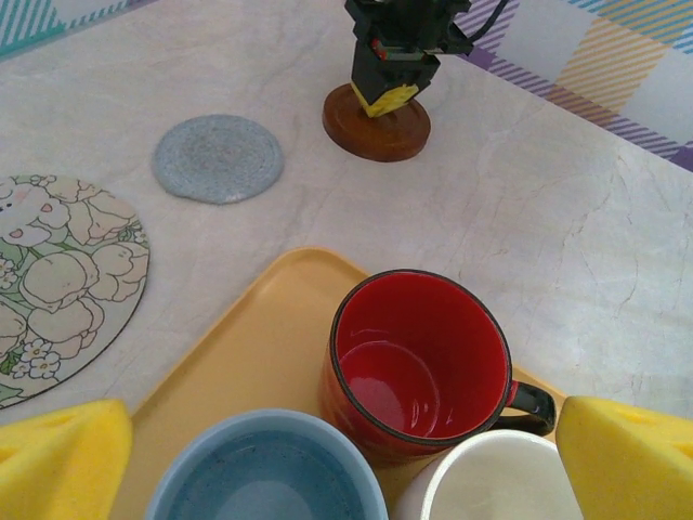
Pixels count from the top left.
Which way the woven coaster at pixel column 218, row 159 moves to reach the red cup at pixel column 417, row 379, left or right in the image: right.
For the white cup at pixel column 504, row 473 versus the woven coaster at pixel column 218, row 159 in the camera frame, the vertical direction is down.
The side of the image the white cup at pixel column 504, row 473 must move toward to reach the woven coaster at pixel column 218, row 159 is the left.
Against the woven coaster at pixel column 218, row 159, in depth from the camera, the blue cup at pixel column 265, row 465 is closer.
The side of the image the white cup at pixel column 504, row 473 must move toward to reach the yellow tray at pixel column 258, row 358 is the left.
